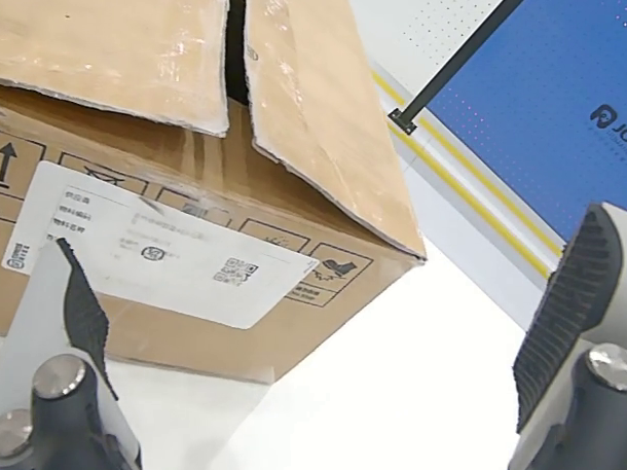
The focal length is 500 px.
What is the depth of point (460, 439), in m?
0.448
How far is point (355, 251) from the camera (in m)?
0.267
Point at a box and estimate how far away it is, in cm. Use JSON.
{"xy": [73, 38], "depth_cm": 21.1}
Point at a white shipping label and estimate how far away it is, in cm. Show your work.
Pixel: (137, 249)
Endpoints: (19, 211), (277, 303)
Span in pixels = sqrt((277 - 19)**2 + (303 - 211)**2) = 274 px
True span ~ 13.8 cm
Depth = focal length * true span / span in pixels = 500 * 13.8 / 274 = 25.2 cm
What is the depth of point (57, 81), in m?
0.189
